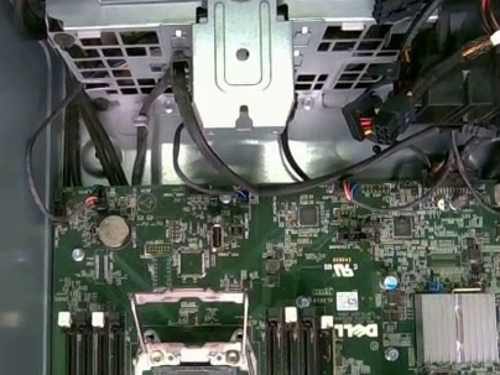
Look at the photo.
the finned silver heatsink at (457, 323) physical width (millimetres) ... 46
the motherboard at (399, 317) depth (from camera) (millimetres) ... 301
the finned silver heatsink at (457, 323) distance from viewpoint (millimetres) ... 289
